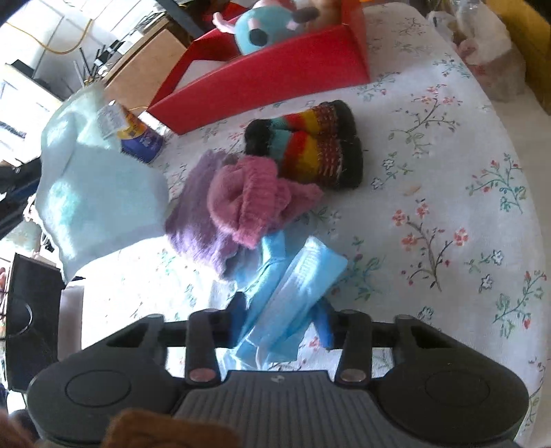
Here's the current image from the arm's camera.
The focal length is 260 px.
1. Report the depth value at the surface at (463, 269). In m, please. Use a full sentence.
The distance from the camera to the surface at (463, 269) is 0.126 meters.
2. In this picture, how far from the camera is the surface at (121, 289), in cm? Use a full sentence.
In camera coordinates, the surface at (121, 289) has a depth of 29.4 centimeters.
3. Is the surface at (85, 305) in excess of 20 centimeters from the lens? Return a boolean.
true
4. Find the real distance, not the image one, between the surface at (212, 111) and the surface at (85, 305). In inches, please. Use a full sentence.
As the crow flies, the surface at (212, 111) to the surface at (85, 305) is 15.3 inches.
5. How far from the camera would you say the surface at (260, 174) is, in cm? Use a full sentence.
The distance from the camera to the surface at (260, 174) is 14.3 centimeters.
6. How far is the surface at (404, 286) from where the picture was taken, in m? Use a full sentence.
The camera is separated from the surface at (404, 286) by 0.143 meters.
